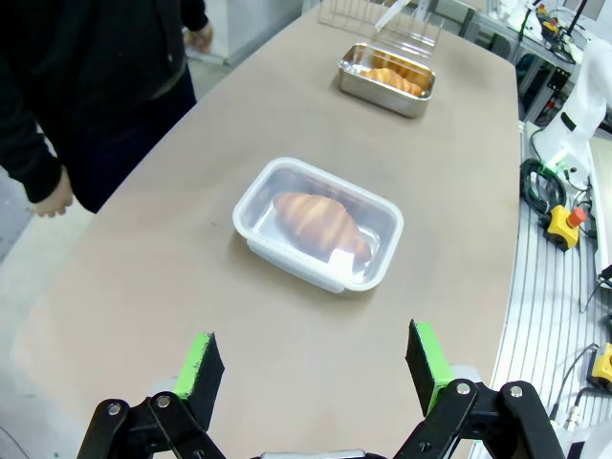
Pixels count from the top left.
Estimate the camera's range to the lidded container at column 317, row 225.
It's about 18.6 in away.
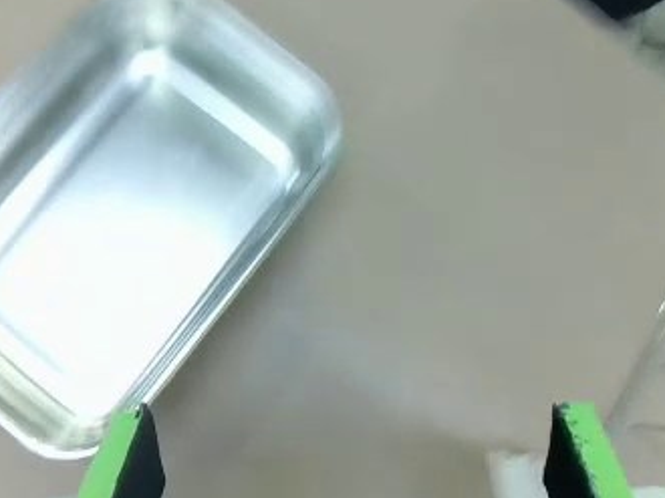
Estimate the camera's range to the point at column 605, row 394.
It's about 12.6 in away.
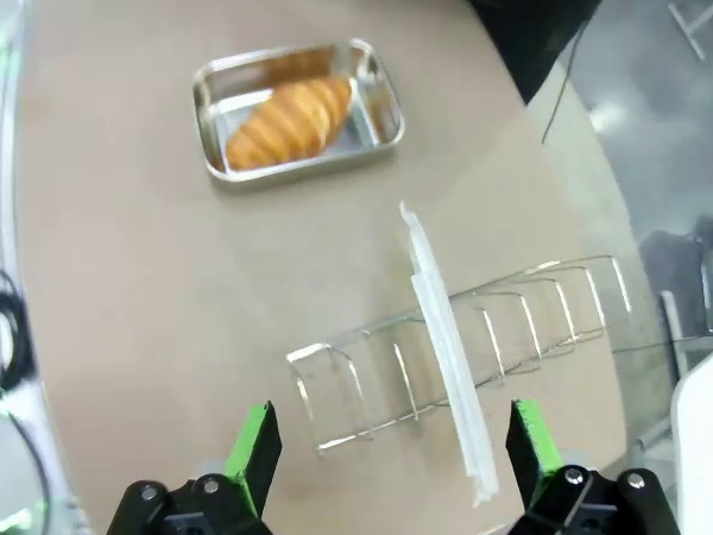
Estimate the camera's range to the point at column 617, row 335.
It's about 51.4 in away.
